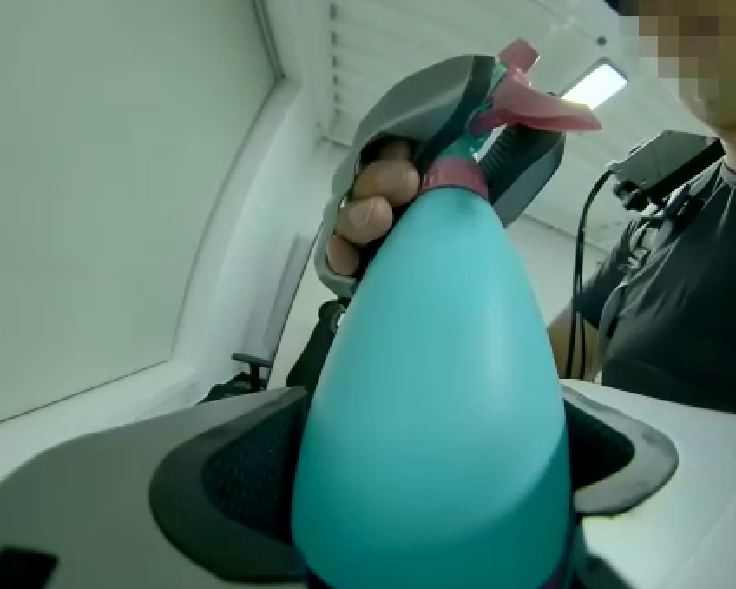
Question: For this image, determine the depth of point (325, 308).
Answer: 162.3 cm

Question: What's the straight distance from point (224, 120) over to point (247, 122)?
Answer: 27.7 cm

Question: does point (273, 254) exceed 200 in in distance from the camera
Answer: nope

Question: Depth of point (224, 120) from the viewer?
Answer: 140.0 cm

